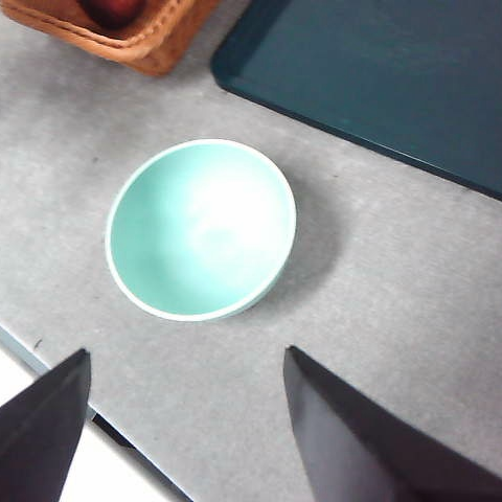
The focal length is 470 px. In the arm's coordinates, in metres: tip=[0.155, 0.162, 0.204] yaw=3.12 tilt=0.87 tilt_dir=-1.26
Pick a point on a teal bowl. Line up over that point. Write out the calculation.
Teal bowl: pixel (199, 240)
Spot straight below the gripper: (296, 424)
Gap right in the picture: about -0.058 m
Gap up in the picture: about 0.128 m
Picture right, in the arm's axes = (cos(yaw), sin(yaw)) = (cos(3.12), sin(3.12)) = (-1.000, 0.022)
Picture up, in the arm's axes = (-sin(yaw), cos(yaw)) = (-0.022, -1.000)
Move = gap right * picture right + gap up * picture up = -0.058 * (-1.000, 0.022) + 0.128 * (-0.022, -1.000) = (0.055, -0.129) m
Goal = tip + move = (0.155, 0.162) + (0.055, -0.129) = (0.210, 0.033) m
Distance to move = sqrt(0.055^2 + (-0.129)^2) = 0.140 m
Lined up already (within 0.02 m)? 0.140 >= 0.02, so no
